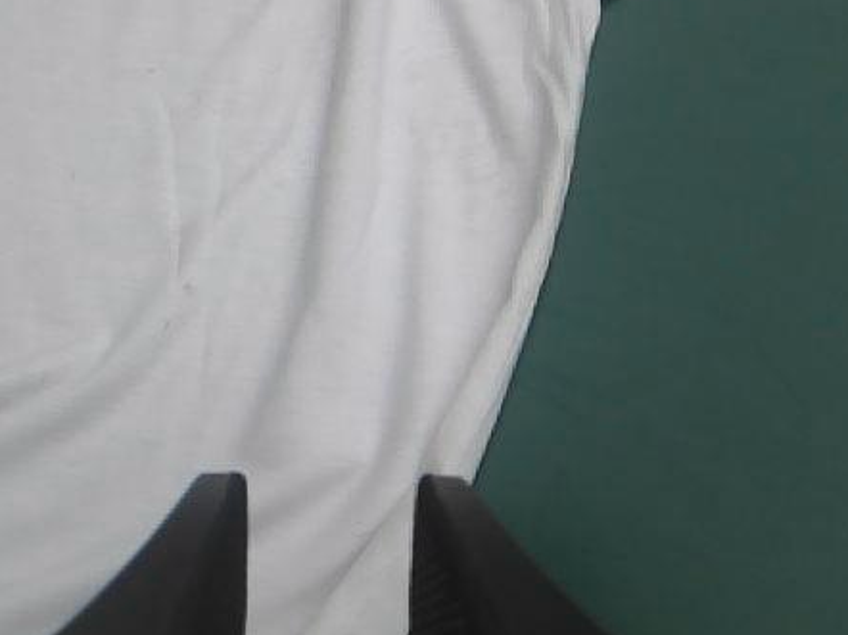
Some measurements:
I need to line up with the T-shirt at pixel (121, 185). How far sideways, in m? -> Left 0.077 m.
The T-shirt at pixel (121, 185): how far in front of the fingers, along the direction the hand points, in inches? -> Approximately 9.7 in.
